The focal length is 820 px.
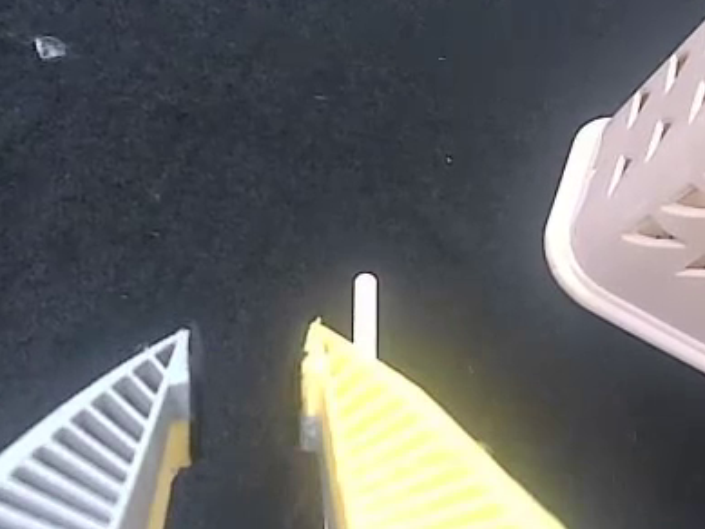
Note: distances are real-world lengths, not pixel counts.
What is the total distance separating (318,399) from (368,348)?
82 mm

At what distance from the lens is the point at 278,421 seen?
0.19 meters

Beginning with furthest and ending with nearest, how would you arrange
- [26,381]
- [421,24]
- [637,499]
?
[421,24]
[637,499]
[26,381]

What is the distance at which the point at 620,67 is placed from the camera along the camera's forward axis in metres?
0.28

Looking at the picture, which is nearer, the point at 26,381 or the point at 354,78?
the point at 26,381

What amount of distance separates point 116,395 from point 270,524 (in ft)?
0.29

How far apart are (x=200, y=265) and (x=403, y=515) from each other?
0.387 feet

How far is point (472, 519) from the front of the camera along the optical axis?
0.317ft

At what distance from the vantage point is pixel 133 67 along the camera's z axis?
223mm

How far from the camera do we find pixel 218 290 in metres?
0.20

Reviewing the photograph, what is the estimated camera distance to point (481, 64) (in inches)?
10.39

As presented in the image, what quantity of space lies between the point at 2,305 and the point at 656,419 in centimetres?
17.0

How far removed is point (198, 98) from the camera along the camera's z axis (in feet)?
0.74

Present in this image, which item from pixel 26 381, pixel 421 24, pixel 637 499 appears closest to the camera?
pixel 26 381

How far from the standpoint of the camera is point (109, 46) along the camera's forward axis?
0.22 metres

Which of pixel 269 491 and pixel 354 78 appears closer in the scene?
pixel 269 491

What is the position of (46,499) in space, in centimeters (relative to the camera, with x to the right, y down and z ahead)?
(-3.1, 2.4, 8.3)

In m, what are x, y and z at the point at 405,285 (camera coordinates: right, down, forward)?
(0.014, 0.005, 0.220)

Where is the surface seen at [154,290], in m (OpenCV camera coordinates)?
(-0.048, 0.006, 0.197)

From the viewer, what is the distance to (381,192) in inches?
9.09

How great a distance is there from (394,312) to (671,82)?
9.4 cm

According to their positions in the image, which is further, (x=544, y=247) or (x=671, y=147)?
(x=544, y=247)
